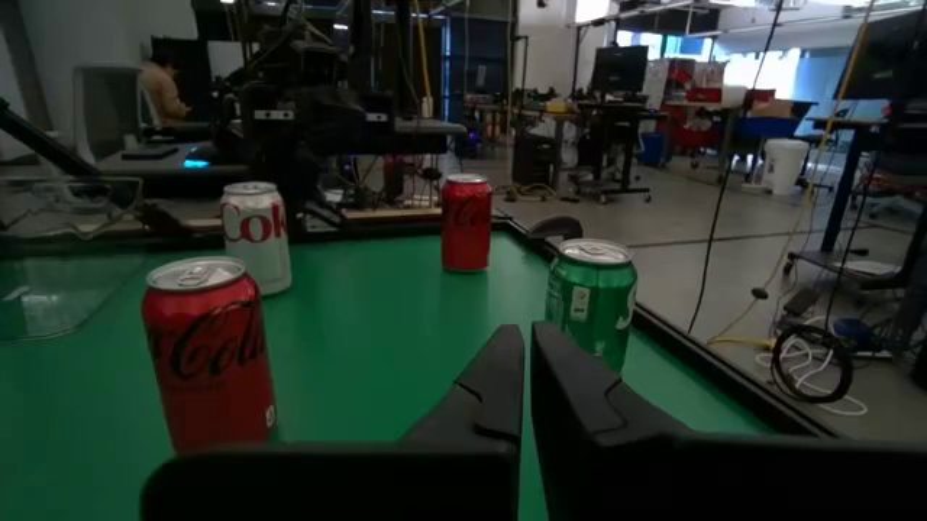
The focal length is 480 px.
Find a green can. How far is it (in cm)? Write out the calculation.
Location: (594, 274)
Opposite edges: (548, 295), (631, 309)
Apparent size = √((631 − 548)² + (309 − 295)²) = 84 px
Actual size ≈ 6.0 cm
Distance = focal length × actual size / apparent size = 480 × 6.0 / 84 = 34.3 cm
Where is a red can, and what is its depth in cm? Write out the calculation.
Location: (468, 193)
Opposite edges: (467, 174), (467, 269)
Apparent size = 269 − 174 = 95 px
Actual size ≈ 12.1 cm
Distance = focal length × actual size / apparent size = 480 × 12.1 / 95 = 61.1 cm
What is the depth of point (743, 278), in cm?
300.1
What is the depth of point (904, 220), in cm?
376.3
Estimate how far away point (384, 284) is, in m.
0.582
